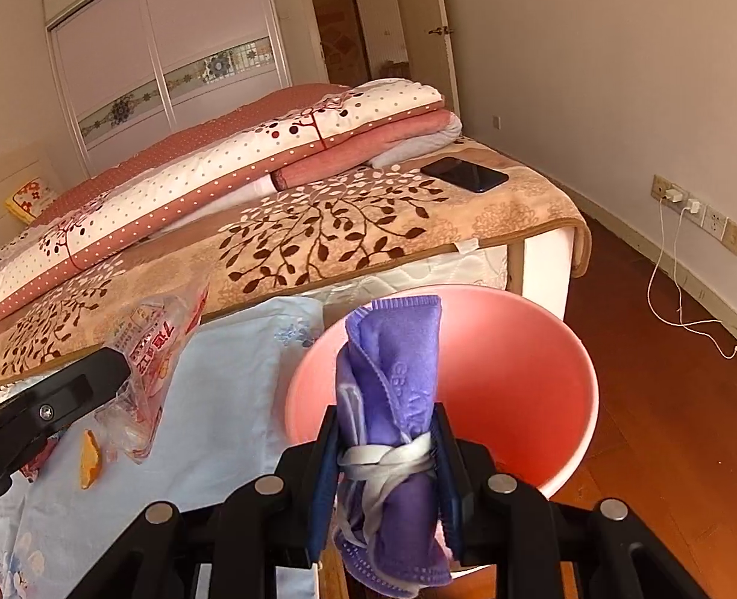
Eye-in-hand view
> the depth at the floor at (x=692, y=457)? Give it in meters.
0.525 metres
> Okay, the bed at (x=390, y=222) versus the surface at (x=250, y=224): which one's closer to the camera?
the bed at (x=390, y=222)
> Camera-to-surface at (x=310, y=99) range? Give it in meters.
1.307 metres
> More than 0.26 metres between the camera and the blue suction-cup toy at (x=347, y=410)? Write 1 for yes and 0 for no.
This photo doesn't show any blue suction-cup toy.
